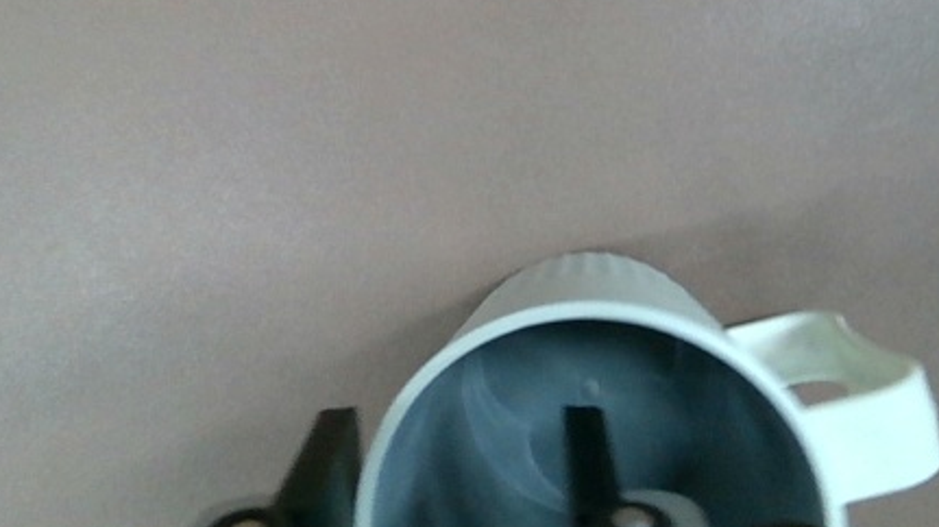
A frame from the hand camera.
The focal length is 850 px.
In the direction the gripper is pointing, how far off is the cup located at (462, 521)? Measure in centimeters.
1.4 cm
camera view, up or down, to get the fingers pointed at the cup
down
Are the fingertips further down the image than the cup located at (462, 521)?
no
